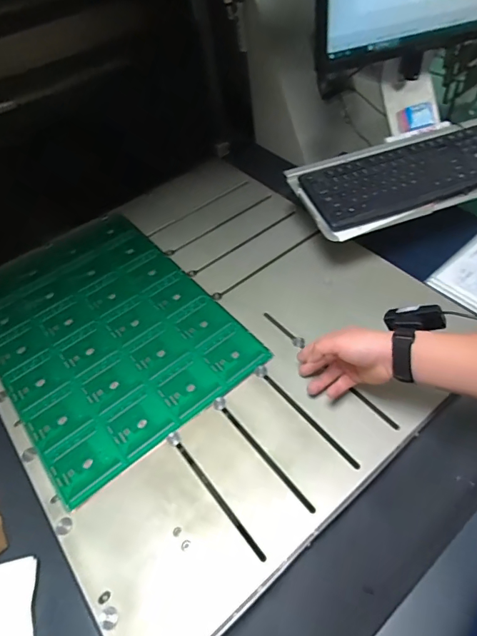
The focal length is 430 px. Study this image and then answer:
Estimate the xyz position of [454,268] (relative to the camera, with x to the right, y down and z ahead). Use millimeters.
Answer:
(375, -85, 724)

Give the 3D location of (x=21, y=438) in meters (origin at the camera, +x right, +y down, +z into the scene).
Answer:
(-0.304, 0.170, 0.638)

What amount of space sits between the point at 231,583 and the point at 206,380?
0.870 ft

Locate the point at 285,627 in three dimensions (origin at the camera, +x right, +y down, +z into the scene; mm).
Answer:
(51, 326, 468)

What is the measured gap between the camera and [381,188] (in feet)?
2.327

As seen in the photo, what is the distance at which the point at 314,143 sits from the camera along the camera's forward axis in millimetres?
1048

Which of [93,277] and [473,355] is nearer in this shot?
[473,355]

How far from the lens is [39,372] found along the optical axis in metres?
0.707

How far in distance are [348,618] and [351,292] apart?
46.5 cm

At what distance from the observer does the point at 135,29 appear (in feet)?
3.840

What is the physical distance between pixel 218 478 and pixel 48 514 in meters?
0.217

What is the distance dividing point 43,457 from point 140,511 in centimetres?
16.5

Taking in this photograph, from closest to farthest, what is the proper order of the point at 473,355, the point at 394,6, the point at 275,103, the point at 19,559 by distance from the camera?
the point at 473,355
the point at 19,559
the point at 394,6
the point at 275,103

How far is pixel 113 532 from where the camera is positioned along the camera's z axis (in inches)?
21.31

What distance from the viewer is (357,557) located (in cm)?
50.2

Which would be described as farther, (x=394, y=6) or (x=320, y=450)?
(x=394, y=6)

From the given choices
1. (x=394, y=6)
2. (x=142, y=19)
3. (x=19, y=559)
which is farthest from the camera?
(x=142, y=19)

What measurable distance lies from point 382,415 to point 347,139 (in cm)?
72.4

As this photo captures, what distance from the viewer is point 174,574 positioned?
50.4 cm

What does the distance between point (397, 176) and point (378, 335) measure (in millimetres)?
350

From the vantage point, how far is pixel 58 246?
2.973 feet

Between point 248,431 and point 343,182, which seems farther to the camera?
point 343,182

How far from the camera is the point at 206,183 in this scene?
1.014 meters
